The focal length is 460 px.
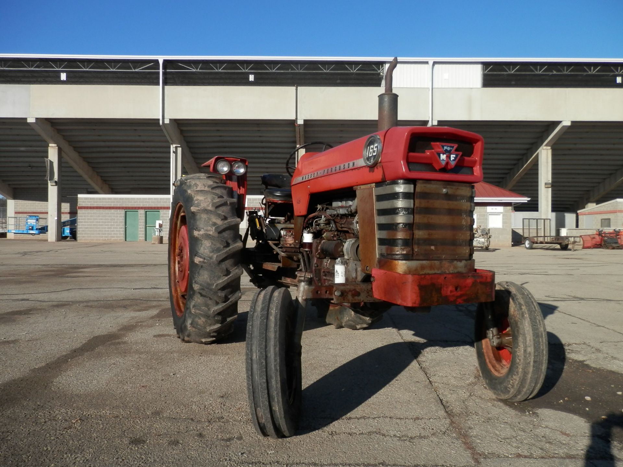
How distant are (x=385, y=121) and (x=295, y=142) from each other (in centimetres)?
2024

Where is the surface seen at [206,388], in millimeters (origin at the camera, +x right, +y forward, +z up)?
(-677, 2928, -994)

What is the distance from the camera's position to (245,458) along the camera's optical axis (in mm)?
2117

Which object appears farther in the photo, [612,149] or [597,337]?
[612,149]

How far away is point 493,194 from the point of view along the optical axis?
22328 mm

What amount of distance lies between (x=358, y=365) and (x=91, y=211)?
903 inches

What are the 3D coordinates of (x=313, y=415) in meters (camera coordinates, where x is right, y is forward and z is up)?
(0.01, 2.59, -1.04)

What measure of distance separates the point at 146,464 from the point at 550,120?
23.8 metres

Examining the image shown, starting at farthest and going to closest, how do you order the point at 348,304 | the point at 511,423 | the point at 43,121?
the point at 43,121 > the point at 348,304 > the point at 511,423

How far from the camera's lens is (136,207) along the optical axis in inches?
924

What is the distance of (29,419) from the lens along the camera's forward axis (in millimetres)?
2453

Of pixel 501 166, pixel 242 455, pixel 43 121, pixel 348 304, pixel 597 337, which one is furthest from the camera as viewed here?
pixel 501 166

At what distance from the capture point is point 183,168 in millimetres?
25094

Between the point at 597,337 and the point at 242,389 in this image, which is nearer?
the point at 242,389

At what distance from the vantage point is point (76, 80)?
22.2 meters

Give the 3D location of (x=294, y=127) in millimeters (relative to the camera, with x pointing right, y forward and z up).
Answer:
(-832, 21844, 5096)

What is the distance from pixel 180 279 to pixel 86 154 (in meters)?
23.7

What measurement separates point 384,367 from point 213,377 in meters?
1.25

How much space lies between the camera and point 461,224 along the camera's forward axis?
2.76 m

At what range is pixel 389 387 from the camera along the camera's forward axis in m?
3.01

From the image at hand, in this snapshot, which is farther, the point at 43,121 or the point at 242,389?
the point at 43,121

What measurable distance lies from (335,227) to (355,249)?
36 centimetres

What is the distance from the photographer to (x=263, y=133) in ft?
73.7
